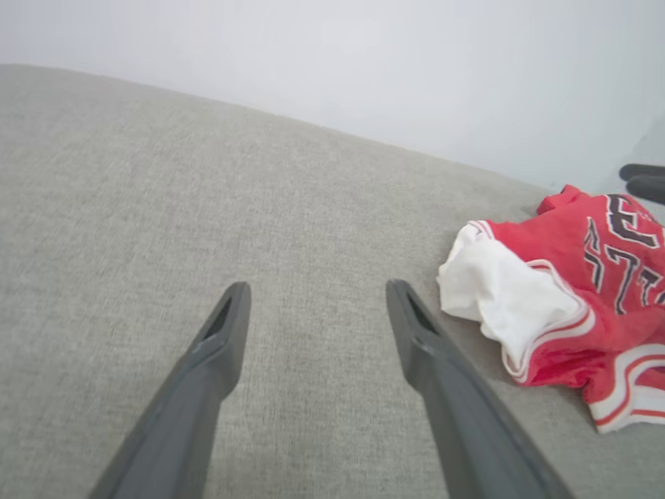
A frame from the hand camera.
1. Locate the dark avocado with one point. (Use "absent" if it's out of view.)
absent
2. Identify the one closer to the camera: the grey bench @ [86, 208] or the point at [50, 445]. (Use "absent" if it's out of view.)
the point at [50, 445]
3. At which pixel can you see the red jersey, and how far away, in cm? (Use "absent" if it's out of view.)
[633, 326], 22 cm
